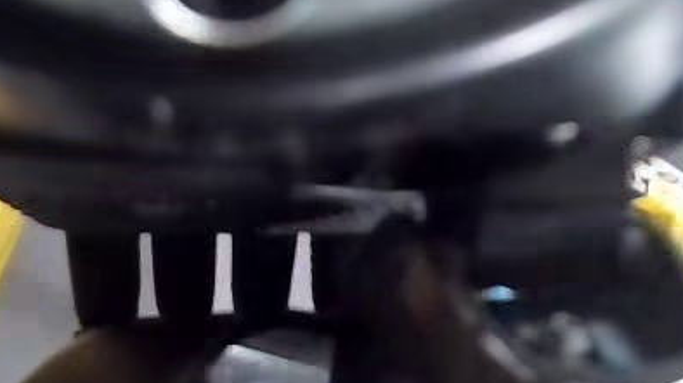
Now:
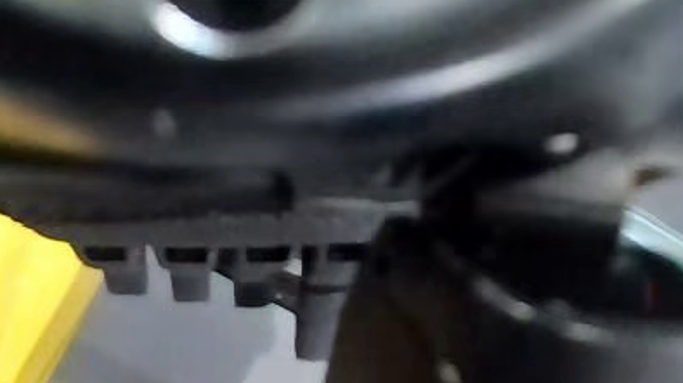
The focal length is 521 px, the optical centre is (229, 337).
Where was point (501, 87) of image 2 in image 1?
on the gripper
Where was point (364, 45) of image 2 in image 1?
moved
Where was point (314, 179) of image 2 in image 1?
on the gripper
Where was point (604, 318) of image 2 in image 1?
on the gripper
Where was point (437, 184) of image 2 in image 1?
on the gripper
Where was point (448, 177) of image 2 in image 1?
on the gripper
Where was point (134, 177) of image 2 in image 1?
on the gripper
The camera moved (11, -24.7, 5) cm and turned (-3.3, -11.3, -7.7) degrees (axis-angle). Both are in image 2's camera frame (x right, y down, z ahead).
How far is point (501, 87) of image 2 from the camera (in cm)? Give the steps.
Same point in image 1: it moves with the camera, so can't triangulate
Depth ~ 4.6 cm
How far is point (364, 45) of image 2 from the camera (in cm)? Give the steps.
Same point in image 1: it moved, so can't triangulate
Depth ~ 4.3 cm
